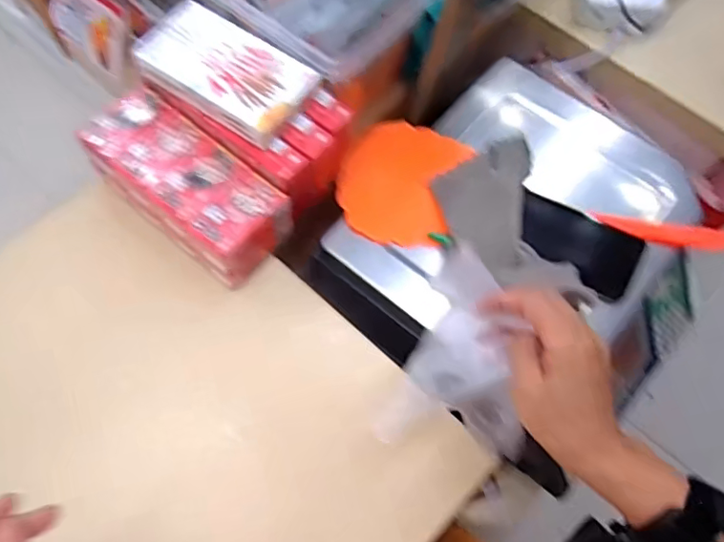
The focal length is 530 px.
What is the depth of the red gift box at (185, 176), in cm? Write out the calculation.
Edge pixels: (102, 113), (272, 254)
Physical span ≈ 21.7 cm
Span in pixels = √((272 − 102)² + (254 − 113)²) = 221 px
Depth = focal length × physical span / span in pixels = 530 × 21.7 / 221 = 52.0 cm
